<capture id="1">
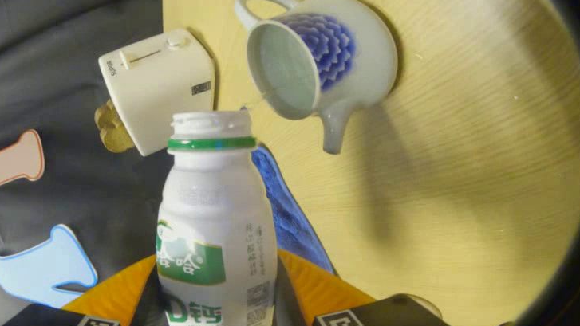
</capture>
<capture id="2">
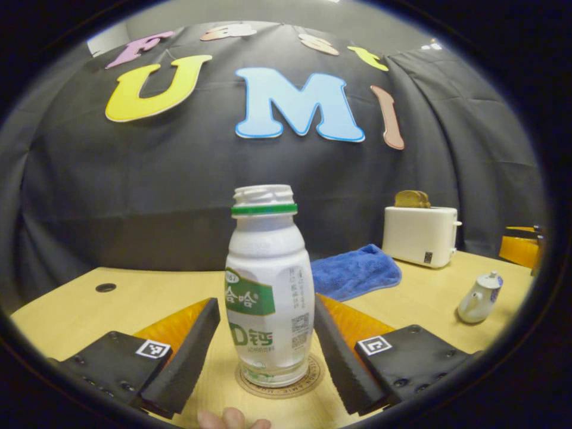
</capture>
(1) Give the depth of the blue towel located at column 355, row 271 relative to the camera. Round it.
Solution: Approx. 0.37 m
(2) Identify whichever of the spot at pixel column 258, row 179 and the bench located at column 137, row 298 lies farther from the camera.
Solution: The spot at pixel column 258, row 179
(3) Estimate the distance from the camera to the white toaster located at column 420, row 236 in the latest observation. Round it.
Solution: Approx. 0.42 m
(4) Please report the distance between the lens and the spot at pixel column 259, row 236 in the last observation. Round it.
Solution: Approx. 0.10 m
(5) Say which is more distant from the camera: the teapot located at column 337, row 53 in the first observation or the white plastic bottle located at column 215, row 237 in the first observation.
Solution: The teapot
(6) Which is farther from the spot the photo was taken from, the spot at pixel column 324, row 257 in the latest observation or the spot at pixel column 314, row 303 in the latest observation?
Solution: The spot at pixel column 324, row 257 in the latest observation
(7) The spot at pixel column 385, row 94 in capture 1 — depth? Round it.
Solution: Approx. 0.17 m
